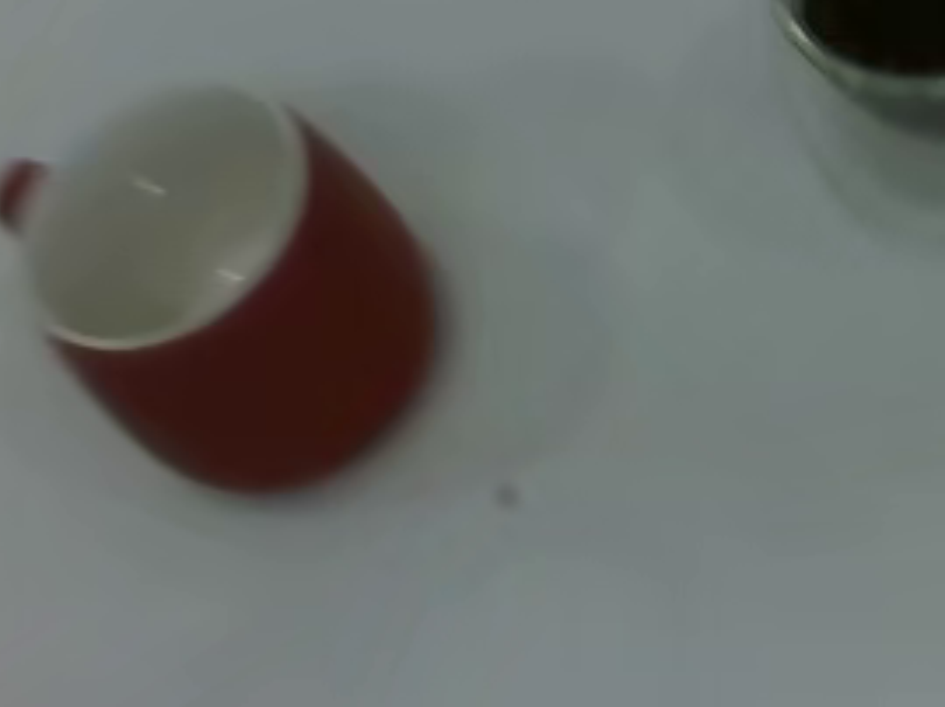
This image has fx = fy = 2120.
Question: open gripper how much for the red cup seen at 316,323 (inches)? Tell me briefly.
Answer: Just about 3.8 inches.

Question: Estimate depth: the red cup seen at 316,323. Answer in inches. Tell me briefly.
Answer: Around 20.9 inches.

